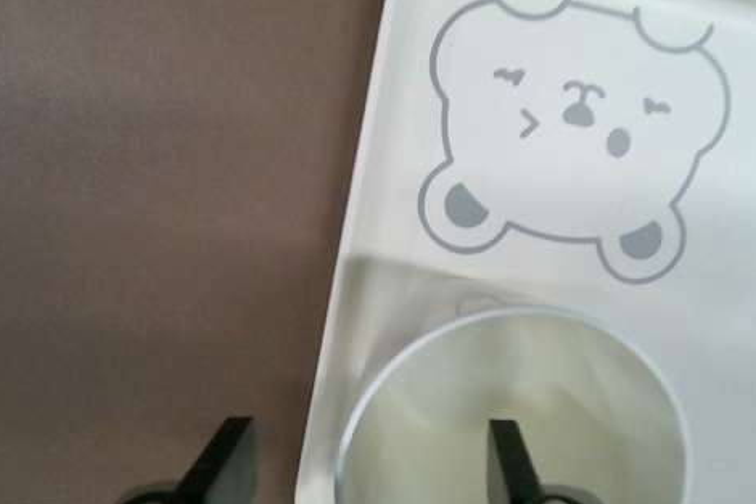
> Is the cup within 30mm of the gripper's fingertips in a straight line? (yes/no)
no
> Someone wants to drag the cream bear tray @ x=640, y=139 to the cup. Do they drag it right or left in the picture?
left
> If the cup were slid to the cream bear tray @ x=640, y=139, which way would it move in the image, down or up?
up
